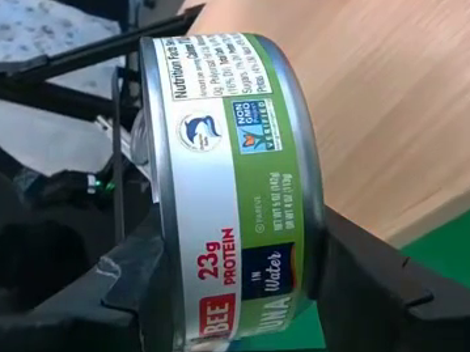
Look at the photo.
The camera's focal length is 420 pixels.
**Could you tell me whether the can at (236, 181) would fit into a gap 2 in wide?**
Yes.

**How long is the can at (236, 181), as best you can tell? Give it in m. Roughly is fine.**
0.07

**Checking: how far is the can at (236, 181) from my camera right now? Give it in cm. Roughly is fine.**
9

